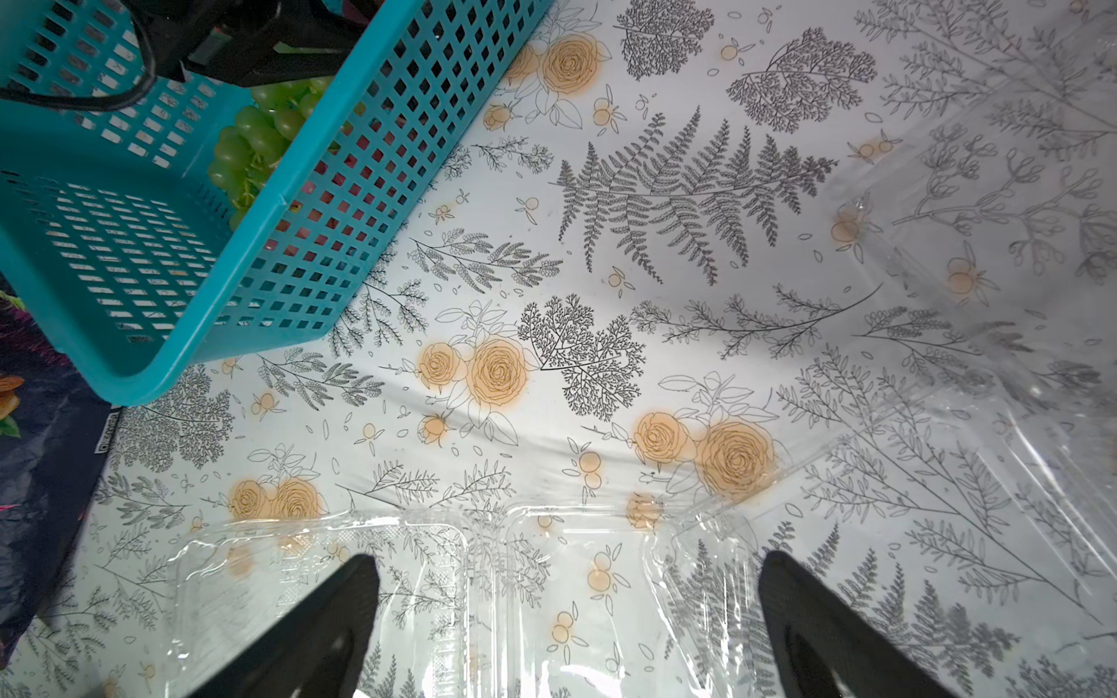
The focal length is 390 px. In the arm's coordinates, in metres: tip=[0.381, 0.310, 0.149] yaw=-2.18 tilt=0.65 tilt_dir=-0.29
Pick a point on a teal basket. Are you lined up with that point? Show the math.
Teal basket: at (149, 292)
Spot straight below the gripper: (619, 482)
Offset right in the picture ~ -0.266 m
Offset up in the picture ~ 0.101 m
Picture right, in the arm's axes = (cos(yaw), sin(yaw)) = (cos(-2.18), sin(-2.18)) = (-0.572, -0.820)
Picture up, in the arm's axes = (-sin(yaw), cos(yaw)) = (0.820, -0.572)
Move = offset right * picture right + offset up * picture up = -0.266 * (-0.572, -0.820) + 0.101 * (0.820, -0.572) = (0.235, 0.160) m
Target = tip + move = (0.381, 0.310) + (0.235, 0.160) = (0.616, 0.470) m
Length of the move = sqrt(0.235**2 + 0.160**2) = 0.284 m
Lined up (within 0.02 m)? 0.284 >= 0.02, so no
